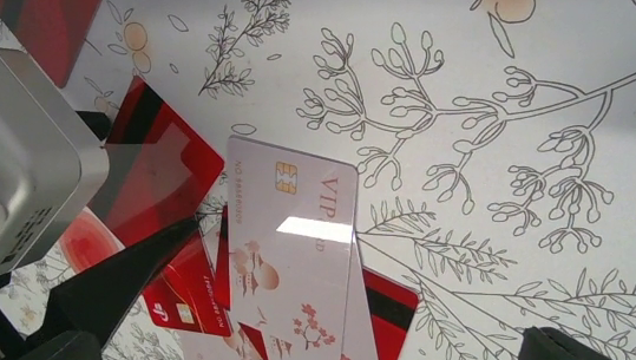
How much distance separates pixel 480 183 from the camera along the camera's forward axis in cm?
15.2

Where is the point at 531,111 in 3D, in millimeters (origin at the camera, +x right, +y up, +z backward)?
(57, 18, -138)

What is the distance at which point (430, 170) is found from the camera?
0.520 feet

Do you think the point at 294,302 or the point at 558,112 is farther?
the point at 294,302

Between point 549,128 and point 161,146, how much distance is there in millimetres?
150

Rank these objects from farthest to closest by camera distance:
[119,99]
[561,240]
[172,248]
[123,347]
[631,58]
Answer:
[123,347] > [119,99] > [172,248] > [561,240] > [631,58]

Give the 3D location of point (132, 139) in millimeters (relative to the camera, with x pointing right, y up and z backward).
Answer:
(-81, 18, -220)

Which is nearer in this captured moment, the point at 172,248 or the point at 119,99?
the point at 172,248

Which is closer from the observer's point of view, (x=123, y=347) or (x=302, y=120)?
(x=302, y=120)

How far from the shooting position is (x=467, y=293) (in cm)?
16.9

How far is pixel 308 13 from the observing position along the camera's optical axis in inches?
6.22

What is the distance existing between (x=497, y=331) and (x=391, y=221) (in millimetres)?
50

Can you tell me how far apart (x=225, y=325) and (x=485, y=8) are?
0.178 m

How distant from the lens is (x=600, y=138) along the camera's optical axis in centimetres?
13.2

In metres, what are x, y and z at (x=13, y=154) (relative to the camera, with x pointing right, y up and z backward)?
(-0.060, 0.005, -0.097)

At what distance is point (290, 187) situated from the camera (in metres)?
0.187

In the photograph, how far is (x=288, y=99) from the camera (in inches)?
6.84

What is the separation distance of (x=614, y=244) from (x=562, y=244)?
1.3 cm

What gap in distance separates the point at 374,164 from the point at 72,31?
0.145m

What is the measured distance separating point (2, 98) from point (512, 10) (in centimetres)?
12.1

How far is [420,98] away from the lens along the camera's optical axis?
5.95 inches

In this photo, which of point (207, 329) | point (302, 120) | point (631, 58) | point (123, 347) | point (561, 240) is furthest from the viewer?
point (123, 347)

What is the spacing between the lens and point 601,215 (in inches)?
5.48
